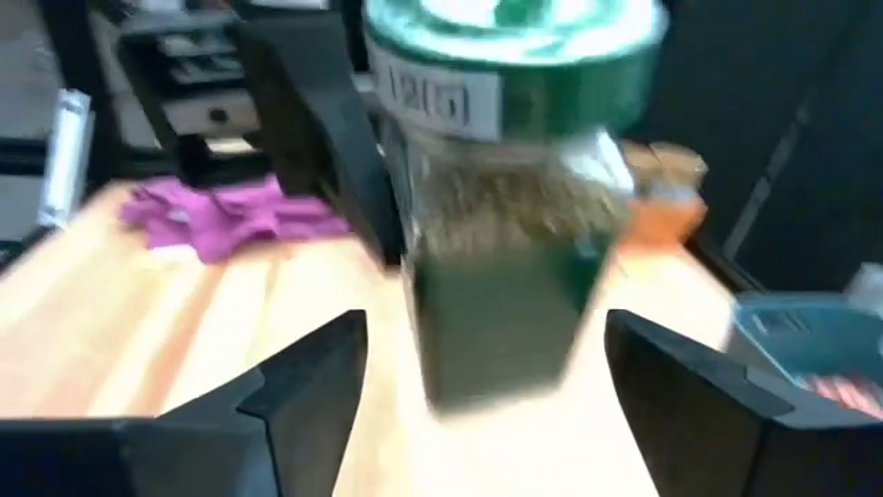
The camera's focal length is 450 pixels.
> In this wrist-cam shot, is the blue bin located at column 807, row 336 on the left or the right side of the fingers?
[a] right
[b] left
[a]
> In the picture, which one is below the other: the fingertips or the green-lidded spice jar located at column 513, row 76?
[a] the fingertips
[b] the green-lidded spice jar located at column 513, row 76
[a]
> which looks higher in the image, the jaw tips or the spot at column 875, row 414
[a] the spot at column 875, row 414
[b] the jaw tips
[b]
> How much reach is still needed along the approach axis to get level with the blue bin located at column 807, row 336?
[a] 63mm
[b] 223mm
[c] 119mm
[b]
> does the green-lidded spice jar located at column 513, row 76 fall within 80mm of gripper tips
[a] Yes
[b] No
[a]
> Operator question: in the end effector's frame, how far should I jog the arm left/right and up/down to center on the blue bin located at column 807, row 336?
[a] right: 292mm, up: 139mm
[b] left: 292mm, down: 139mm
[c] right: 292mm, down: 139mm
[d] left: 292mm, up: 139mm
[c]
